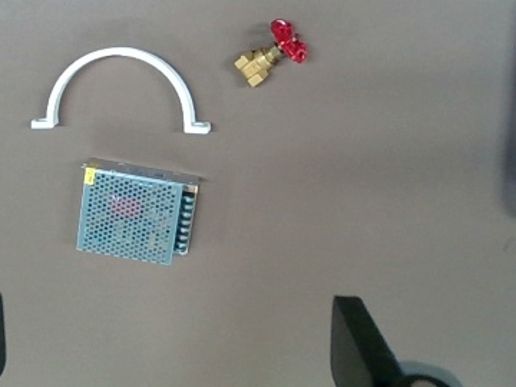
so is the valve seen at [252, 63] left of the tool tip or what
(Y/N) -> N
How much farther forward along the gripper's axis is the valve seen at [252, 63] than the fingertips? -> Around 43.7 centimeters
